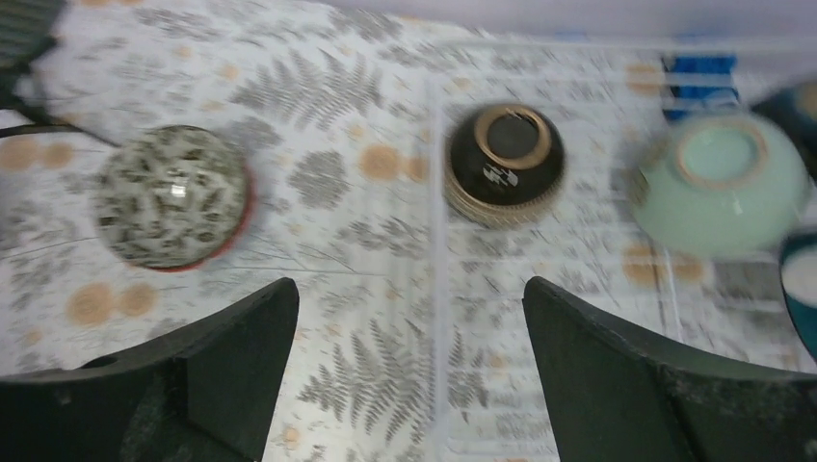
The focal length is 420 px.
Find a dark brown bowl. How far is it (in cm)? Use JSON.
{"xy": [506, 148], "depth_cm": 31.4}
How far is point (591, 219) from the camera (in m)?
0.39
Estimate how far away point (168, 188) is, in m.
0.36
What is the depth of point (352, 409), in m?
0.34
